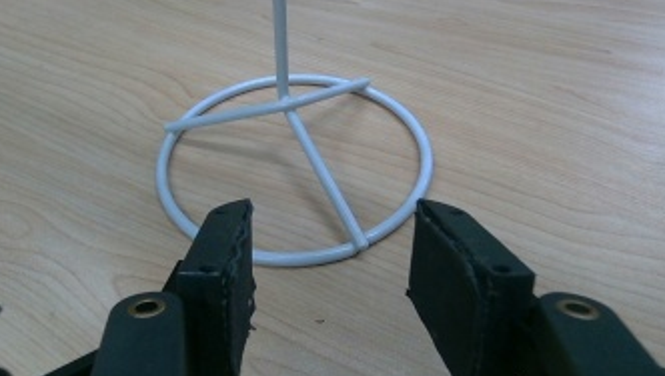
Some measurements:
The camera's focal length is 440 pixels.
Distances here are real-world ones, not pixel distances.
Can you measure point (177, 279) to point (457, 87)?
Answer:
231 mm
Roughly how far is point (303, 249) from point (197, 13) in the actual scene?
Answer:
241 mm
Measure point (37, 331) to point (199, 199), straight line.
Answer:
83 mm
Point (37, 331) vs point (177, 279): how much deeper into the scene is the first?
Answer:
82 mm
